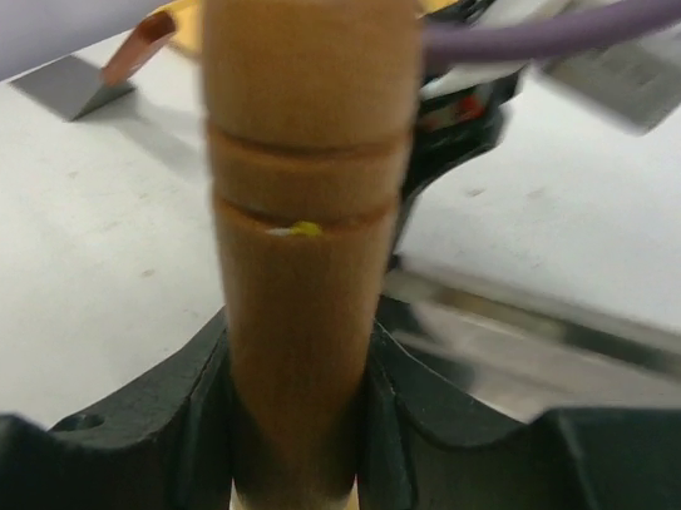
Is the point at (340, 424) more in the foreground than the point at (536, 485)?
no
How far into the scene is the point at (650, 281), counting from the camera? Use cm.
about 24.8 cm
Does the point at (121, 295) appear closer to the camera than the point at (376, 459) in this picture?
no
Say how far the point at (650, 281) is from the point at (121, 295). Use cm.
about 25.0 cm
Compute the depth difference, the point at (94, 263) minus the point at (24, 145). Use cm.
about -8.5 cm
